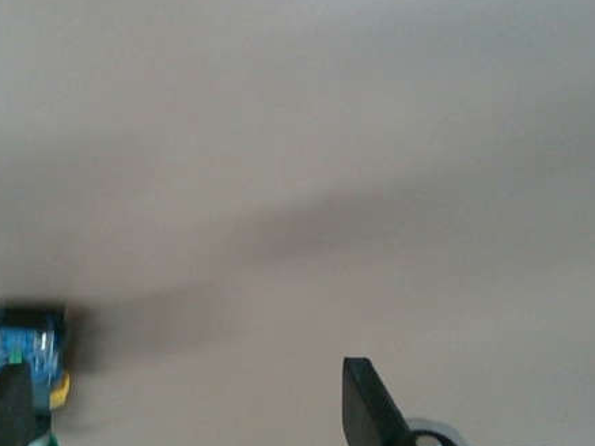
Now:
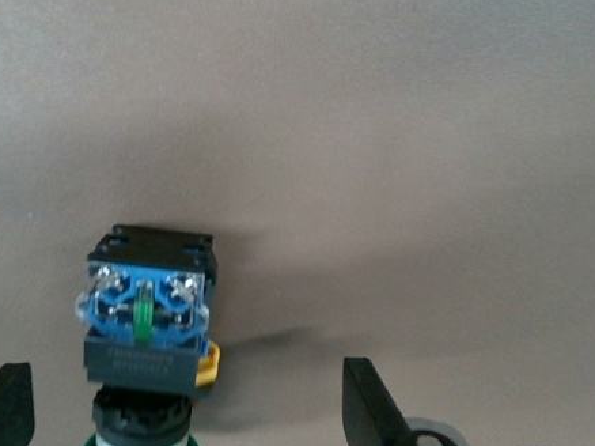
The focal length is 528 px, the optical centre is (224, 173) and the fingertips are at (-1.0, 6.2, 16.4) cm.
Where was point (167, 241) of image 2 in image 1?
[33, 310]
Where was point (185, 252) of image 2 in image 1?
[43, 317]
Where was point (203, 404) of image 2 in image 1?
[59, 416]
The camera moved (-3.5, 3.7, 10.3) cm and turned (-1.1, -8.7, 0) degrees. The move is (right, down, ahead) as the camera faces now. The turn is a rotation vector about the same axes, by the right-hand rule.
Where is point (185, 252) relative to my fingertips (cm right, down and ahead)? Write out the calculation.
Same point in image 1: (43, 317)
Lens distortion: small
Without the rotation = (43, 317) rotated by (1.1, 8.7, 0) degrees = (129, 301)
Shift in x = 129 − 185 = -56 px
Pixels from centre = 129 − 224 = -95 px
Depth = (focal length × move right − pixels from centre × move ahead) / shift = (528 × (-3.5) − (-95) × 10.3) / (-56) = (-1848 − (-978.5)) / (-56) = -869.5 / (-56) = 15.5 cm
Right of the camera = (x − centre x) × depth / focal length = (185 − 224) × 15.5 / 528 = -1.1 cm
Down from the camera = (y − centre y) × depth / focal length = (252 − 173) × 15.5 / 528 = 2.3 cm
Offset = (right, down, depth) − fingertips = (-1.1, 2.3, 15.5) − (-1.0, 6.2, 16.4) = (-0.1, -3.9, -0.9) cm
Would the fingertips close on that exact spot? no
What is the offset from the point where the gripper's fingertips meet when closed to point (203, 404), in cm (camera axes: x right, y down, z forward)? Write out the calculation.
Same point in image 1: (59, 416)
Lens distortion: small
Without the rotation = (59, 416) rotated by (1.1, 8.7, 0) degrees = (145, 396)
Shift in x = 145 − 203 = -58 px
Pixels from centre = 145 − 224 = -79 px
Depth = (focal length × move right − pixels from centre × move ahead) / shift = (528 × (-3.5) − (-79) × 10.3) / (-58) = (-1848 − (-813.7)) / (-58) = -1034.3 / (-58) = 17.8 cm
Right of the camera = (x − centre x) × depth / focal length = (203 − 224) × 17.8 / 528 = -0.7 cm
Down from the camera = (y − centre y) × depth / focal length = (404 − 173) × 17.8 / 528 = 7.8 cm
Offset = (right, down, depth) − fingertips = (-0.7, 7.8, 17.8) − (-1.0, 6.2, 16.4) = (0.3, 1.6, 1.4) cm
Would the fingertips close on that exact spot? maybe
